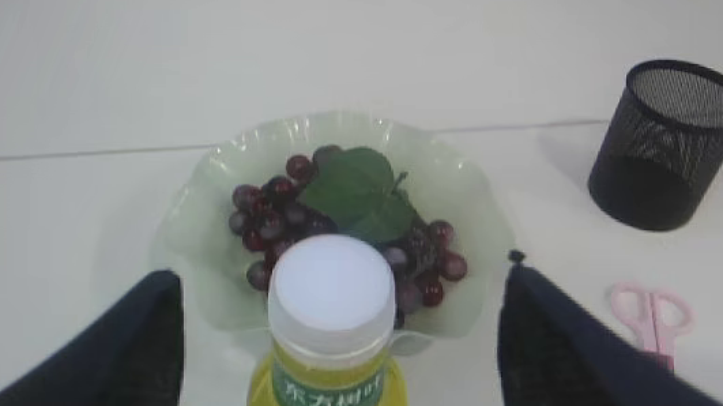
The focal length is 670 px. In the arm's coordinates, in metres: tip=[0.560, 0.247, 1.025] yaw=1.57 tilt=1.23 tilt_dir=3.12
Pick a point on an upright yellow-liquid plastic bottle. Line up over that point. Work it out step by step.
Upright yellow-liquid plastic bottle: pixel (328, 372)
Where the gripper would land: below the picture
Gap right in the picture ~ 0.003 m
Gap up in the picture ~ 0.040 m
Picture right, in the arm's axes = (cos(yaw), sin(yaw)) = (cos(1.57), sin(1.57)) = (0.001, 1.000)
Picture up, in the arm's axes = (-sin(yaw), cos(yaw)) = (-1.000, 0.001)
Move = gap right * picture right + gap up * picture up = 0.003 * (0.001, 1.000) + 0.040 * (-1.000, 0.001) = (-0.040, 0.003) m
Goal = tip + move = (0.560, 0.247) + (-0.040, 0.003) = (0.520, 0.250) m
Length of the move = sqrt((-0.040)**2 + 0.003**2) = 0.040 m
Lined up to begin with (within 0.02 m)? 0.040 >= 0.02, so no
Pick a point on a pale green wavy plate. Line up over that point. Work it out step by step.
Pale green wavy plate: pixel (199, 211)
Where the gripper would land: below the picture
Gap right in the picture ~ -0.079 m
Gap up in the picture ~ 0.243 m
Picture right, in the arm's axes = (cos(yaw), sin(yaw)) = (cos(1.57), sin(1.57)) = (0.001, 1.000)
Picture up, in the arm's axes = (-sin(yaw), cos(yaw)) = (-1.000, 0.001)
Move = gap right * picture right + gap up * picture up = -0.079 * (0.001, 1.000) + 0.243 * (-1.000, 0.001) = (-0.243, -0.079) m
Goal = tip + move = (0.560, 0.247) + (-0.243, -0.079) = (0.317, 0.168) m
Length of the move = sqrt((-0.243)**2 + (-0.079)**2) = 0.256 m
Lined up to begin with (within 0.02 m)? 0.256 >= 0.02, so no
